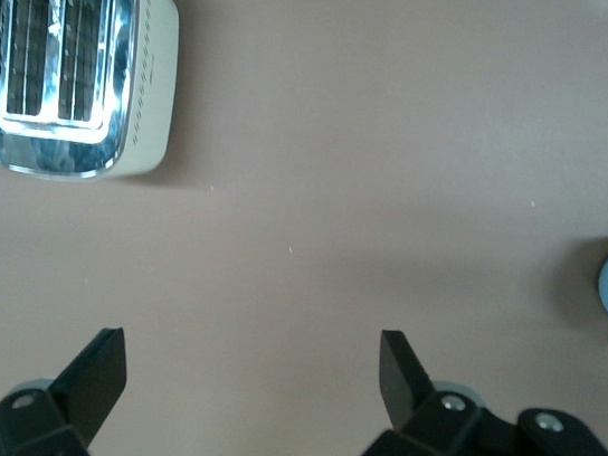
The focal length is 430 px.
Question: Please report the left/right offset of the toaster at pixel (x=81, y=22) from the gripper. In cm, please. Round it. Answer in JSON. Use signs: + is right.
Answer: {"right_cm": -20}

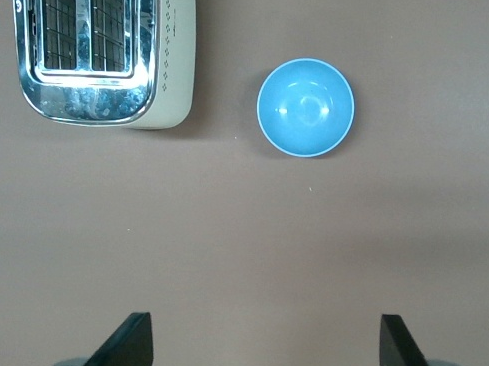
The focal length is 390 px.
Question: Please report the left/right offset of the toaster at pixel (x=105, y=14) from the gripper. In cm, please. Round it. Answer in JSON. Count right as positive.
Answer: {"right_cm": -20}

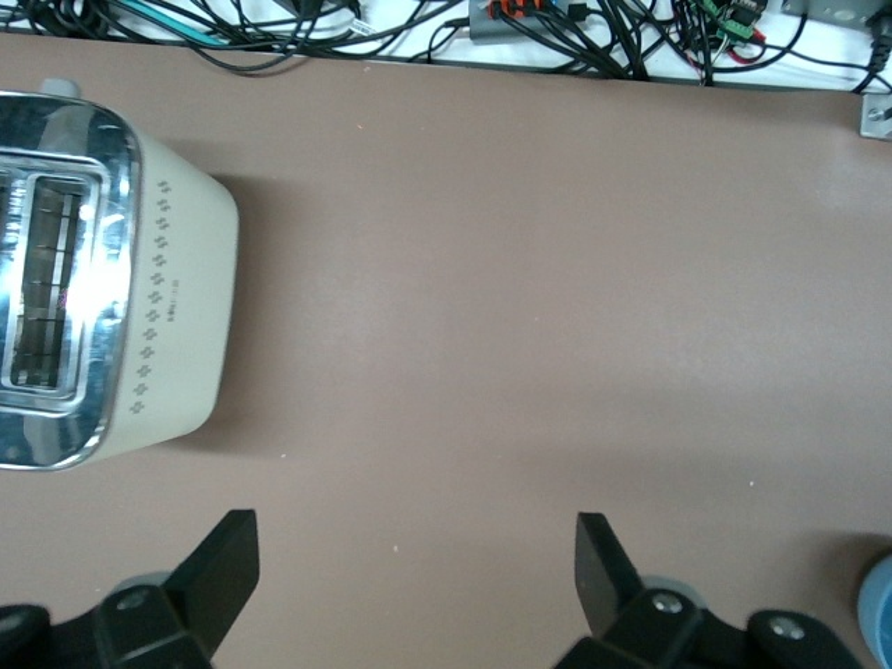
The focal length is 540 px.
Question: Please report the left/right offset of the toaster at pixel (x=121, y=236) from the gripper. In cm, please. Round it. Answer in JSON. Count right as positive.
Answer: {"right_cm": -21}

